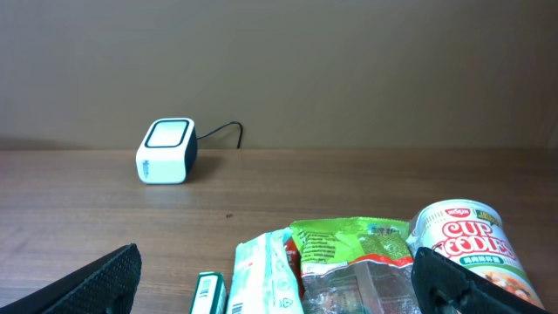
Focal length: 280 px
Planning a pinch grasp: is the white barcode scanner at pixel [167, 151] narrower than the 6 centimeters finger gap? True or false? False
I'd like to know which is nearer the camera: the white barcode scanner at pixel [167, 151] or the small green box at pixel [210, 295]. The small green box
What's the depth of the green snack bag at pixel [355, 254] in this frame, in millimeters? About 292 millimeters
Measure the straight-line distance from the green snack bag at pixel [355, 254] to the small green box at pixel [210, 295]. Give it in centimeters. About 14.8 centimeters
